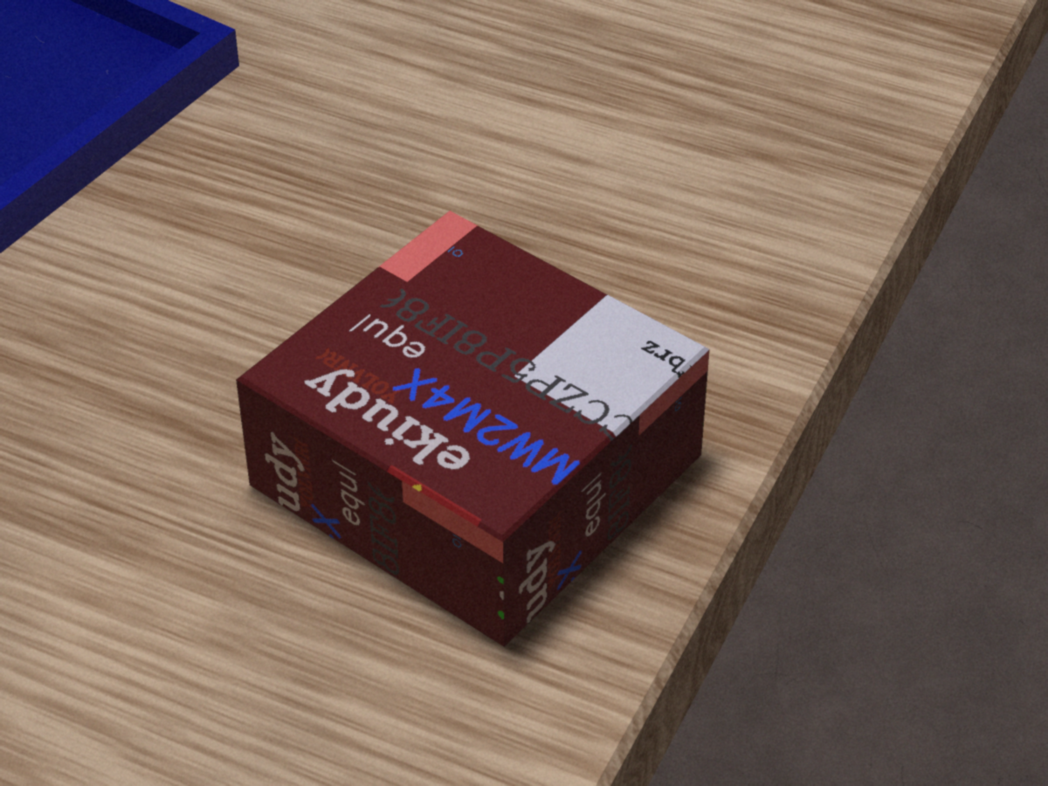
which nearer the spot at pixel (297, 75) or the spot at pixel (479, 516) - The spot at pixel (479, 516).
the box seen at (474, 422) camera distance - 17.5 in.
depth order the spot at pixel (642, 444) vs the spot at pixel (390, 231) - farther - The spot at pixel (390, 231).
